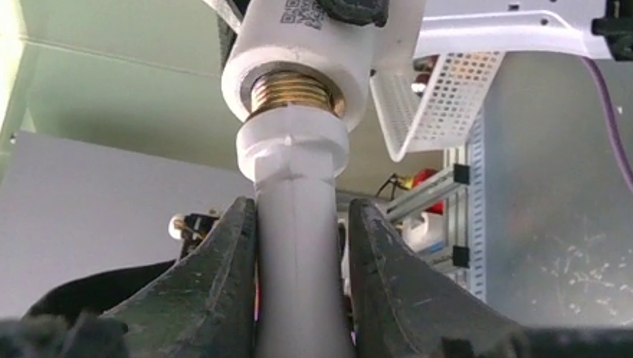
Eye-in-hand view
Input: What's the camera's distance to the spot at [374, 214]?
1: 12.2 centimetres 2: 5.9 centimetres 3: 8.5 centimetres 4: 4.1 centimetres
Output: 1
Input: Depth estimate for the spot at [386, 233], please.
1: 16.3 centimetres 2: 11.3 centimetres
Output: 2
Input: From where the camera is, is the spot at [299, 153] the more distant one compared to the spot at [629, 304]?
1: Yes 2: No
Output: 2
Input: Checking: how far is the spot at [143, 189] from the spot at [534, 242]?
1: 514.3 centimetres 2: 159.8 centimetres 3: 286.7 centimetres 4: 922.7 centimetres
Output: 2
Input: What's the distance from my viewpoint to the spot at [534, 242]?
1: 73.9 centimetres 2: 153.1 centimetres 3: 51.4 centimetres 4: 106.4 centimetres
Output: 1
